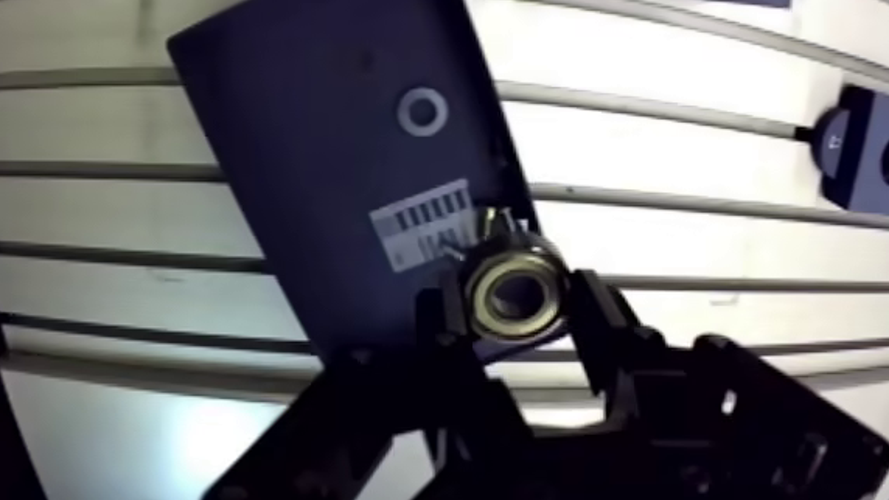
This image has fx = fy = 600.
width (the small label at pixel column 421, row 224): 0.047 m
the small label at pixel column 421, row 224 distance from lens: 0.297 m
